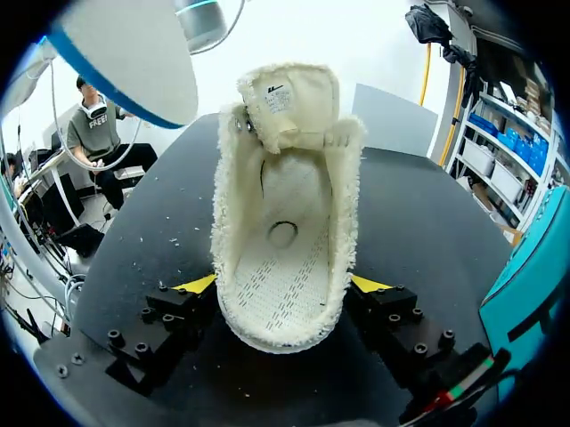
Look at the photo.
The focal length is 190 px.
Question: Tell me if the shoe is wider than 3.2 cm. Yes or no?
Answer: Yes.

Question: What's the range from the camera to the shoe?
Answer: ~12.8 cm.

